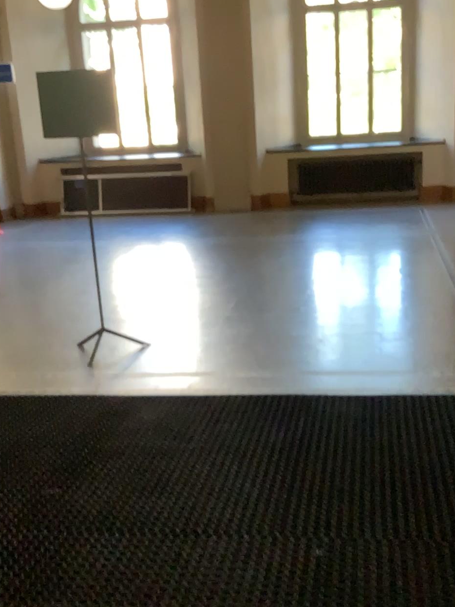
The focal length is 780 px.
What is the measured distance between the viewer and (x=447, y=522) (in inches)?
111

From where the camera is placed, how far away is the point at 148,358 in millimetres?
4979

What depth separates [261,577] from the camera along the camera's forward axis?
257 cm

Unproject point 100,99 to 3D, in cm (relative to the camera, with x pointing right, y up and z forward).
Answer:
(-79, 128, 497)

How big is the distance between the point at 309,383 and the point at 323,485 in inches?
48.5

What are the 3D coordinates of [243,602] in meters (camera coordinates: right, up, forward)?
(0.05, -0.95, 2.44)

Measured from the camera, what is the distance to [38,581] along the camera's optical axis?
2.63 m

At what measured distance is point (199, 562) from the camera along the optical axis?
2.68 meters

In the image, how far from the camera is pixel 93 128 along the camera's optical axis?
16.4ft

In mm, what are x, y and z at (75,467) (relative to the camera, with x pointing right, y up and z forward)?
(-683, -739, 3510)

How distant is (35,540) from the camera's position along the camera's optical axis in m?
2.89

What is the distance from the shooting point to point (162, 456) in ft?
11.7

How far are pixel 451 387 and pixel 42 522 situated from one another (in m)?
2.30

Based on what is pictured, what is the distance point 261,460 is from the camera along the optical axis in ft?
11.3
